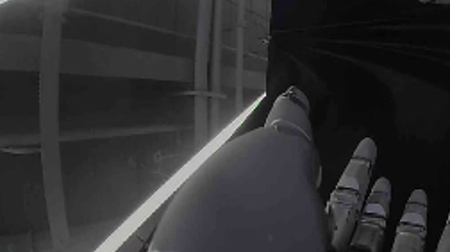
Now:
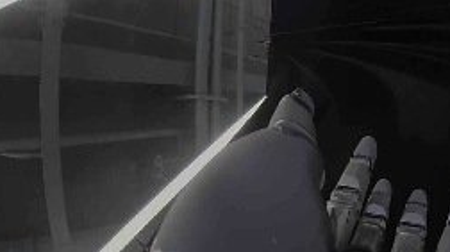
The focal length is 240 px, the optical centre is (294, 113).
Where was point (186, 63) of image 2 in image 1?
[186, 59]
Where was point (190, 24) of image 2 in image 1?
[189, 20]
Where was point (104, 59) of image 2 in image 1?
[103, 55]
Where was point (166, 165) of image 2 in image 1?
[165, 161]
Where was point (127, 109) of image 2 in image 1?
[126, 105]
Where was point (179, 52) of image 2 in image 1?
[179, 48]
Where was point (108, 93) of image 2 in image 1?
[107, 89]
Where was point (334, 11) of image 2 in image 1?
[334, 10]
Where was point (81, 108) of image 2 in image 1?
[80, 103]
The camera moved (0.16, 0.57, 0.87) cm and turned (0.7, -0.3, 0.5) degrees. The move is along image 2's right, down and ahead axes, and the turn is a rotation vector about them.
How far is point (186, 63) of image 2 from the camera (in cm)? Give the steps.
Match in image 1: (186, 59)
Lens distortion: too large to triangulate
Depth by eye: about 227.7 cm
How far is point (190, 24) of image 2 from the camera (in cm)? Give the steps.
Match in image 1: (189, 20)
Lens distortion: too large to triangulate
Depth by eye: about 229.7 cm
